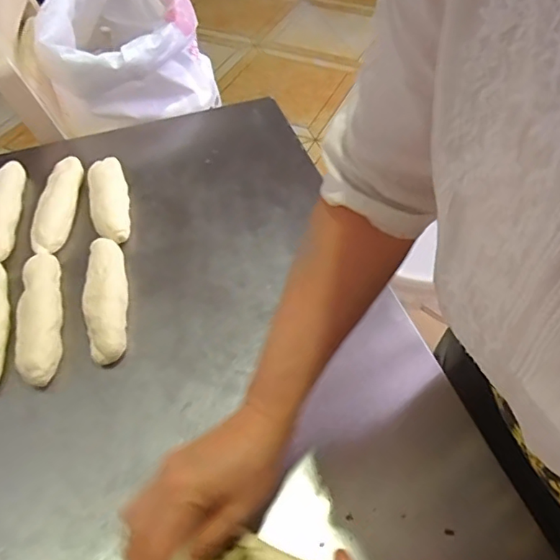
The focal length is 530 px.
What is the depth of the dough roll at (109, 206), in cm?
65.1
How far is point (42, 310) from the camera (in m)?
0.527
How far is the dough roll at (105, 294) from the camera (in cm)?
55.7
